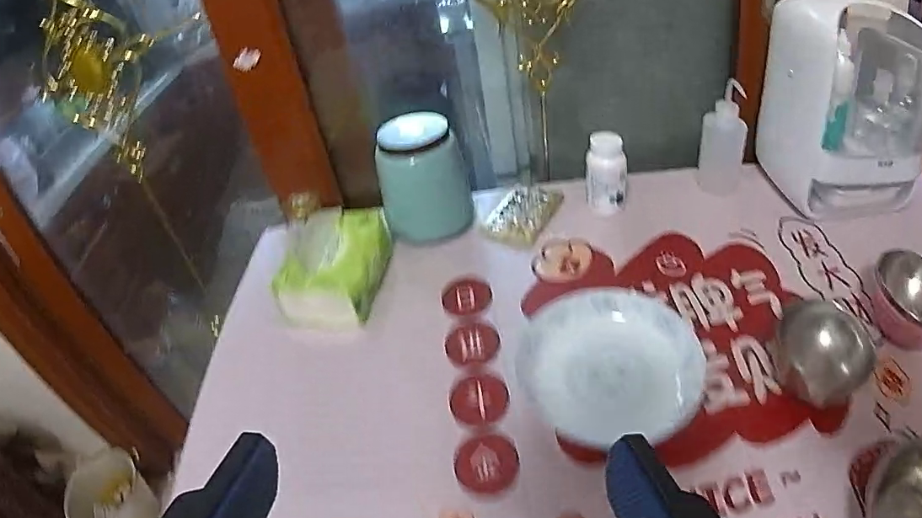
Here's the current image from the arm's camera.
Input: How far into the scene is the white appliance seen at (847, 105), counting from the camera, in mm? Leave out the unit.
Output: 459
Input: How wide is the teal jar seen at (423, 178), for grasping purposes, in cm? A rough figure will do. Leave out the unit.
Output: 10
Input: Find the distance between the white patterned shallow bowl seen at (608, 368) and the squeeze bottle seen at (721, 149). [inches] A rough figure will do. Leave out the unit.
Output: 14
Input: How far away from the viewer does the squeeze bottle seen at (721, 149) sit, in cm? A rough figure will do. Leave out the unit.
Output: 58
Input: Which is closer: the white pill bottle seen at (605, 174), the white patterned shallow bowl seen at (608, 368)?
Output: white patterned shallow bowl
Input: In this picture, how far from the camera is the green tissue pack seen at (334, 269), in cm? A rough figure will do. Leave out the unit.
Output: 56
